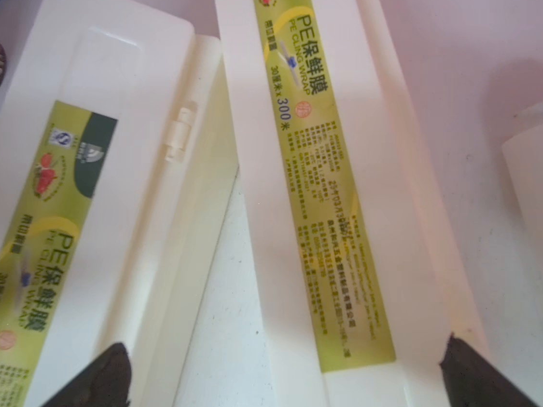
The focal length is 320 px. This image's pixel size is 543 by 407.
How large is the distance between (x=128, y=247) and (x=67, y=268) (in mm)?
31

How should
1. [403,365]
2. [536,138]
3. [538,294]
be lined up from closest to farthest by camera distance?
[403,365] < [536,138] < [538,294]

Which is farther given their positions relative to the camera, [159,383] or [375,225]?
[159,383]

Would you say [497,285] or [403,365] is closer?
[403,365]

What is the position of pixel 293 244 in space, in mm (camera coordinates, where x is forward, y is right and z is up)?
(149, 10, -17)

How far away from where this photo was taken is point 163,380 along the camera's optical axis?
22.5cm

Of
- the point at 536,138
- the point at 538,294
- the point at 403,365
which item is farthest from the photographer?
the point at 538,294

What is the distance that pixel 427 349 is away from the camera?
131 millimetres

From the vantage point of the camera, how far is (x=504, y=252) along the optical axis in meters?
0.203

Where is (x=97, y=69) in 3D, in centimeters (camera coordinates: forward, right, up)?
(17.8, -9.4, 6.9)

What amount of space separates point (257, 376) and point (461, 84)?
242 mm

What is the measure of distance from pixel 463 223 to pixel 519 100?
3.62 inches

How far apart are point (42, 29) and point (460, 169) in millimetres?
266

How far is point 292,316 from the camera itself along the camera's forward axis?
0.145 m

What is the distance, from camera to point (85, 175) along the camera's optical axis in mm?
177

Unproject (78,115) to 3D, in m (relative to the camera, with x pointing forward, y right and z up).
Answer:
(0.177, -0.102, 0.044)

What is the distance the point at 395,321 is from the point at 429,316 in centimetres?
1.4

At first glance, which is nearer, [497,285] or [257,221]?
[257,221]

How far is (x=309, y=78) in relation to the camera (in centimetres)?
15.5

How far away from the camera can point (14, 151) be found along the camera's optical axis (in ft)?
0.579

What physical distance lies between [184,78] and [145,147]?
0.141ft

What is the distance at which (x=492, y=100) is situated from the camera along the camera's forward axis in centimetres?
21.8

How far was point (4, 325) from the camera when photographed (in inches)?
6.99
